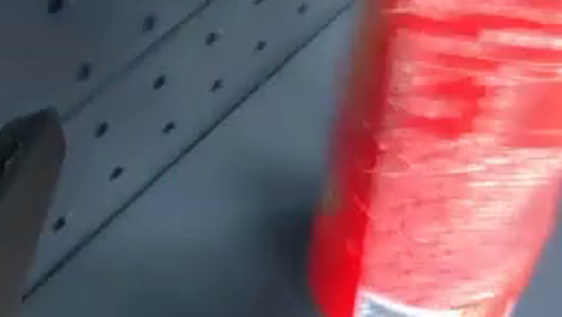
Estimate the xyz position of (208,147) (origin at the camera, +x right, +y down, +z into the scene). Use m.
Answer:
(-0.025, -0.004, 0.249)

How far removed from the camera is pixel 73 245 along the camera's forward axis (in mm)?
222

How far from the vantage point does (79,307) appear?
0.696 feet

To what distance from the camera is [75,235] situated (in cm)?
22.1

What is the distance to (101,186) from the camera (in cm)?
22.1

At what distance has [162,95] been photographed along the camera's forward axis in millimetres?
223

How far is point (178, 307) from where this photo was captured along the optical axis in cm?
21.3

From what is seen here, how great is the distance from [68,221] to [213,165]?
53 millimetres

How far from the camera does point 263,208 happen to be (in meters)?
0.234

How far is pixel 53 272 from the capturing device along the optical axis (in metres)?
0.219

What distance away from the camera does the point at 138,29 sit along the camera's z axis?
19.9 centimetres

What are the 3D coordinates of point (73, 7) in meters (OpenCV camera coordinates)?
(-0.051, -0.037, 0.176)

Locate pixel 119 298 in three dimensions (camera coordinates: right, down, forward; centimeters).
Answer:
(-4.9, 4.2, 21.4)
